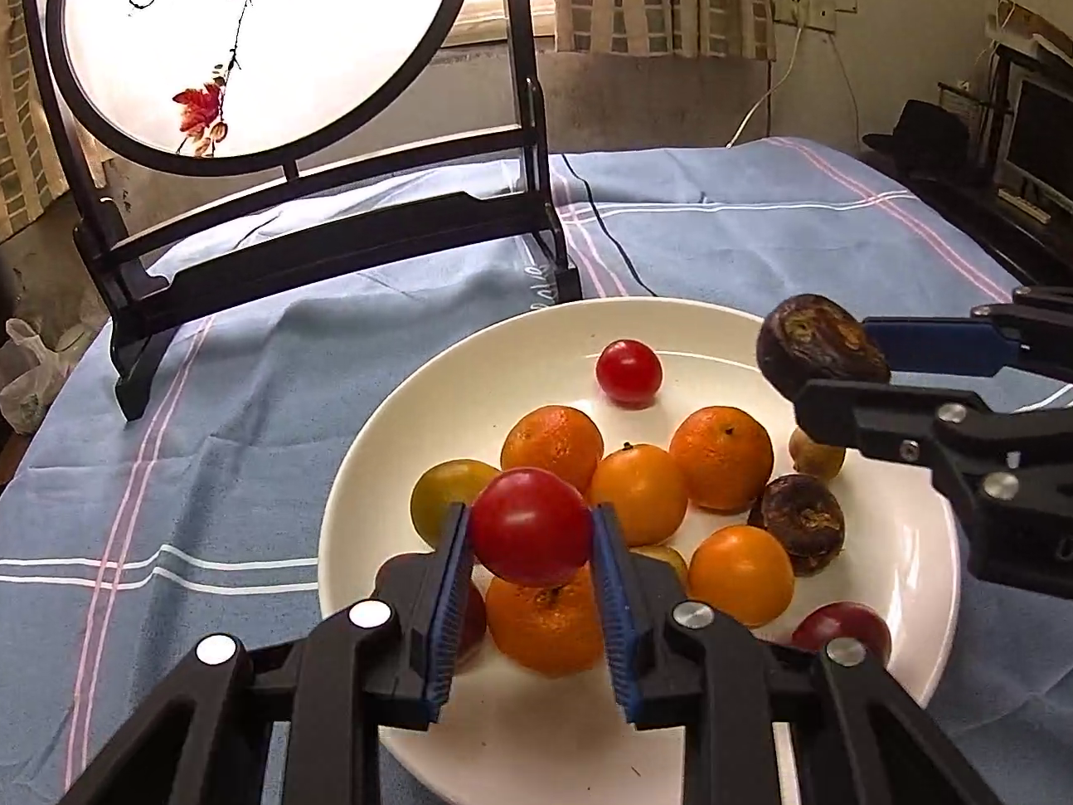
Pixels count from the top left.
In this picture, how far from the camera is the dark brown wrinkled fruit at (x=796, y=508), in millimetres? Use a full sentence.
The estimated depth of the dark brown wrinkled fruit at (x=796, y=508) from the camera is 173 mm.
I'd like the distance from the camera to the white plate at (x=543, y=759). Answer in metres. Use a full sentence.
From the lens, the white plate at (x=543, y=759) is about 0.133 m away.
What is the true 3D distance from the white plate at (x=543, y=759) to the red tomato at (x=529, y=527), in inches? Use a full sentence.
A straight line from the white plate at (x=543, y=759) to the red tomato at (x=529, y=527) would be 3.6 in long.
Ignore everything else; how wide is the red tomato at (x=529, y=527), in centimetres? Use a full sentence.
The breadth of the red tomato at (x=529, y=527) is about 2.8 cm.
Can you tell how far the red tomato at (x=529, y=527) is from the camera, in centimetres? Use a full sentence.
From the lens, the red tomato at (x=529, y=527) is about 11.0 cm away.
